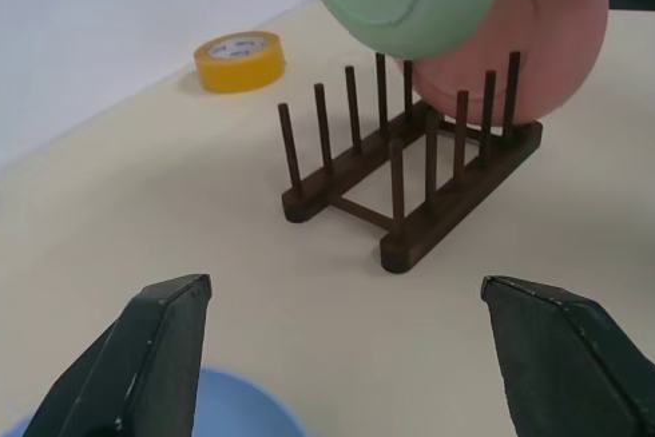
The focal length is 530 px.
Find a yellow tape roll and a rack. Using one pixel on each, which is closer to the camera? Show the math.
Yellow tape roll: at (237, 60), depth ≈ 59.6 cm
Rack: at (431, 171), depth ≈ 34.6 cm
Depths: 34.6 < 59.6
Answer: rack
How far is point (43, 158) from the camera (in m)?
0.56
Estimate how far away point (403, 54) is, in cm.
36.7
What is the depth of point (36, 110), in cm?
57.2
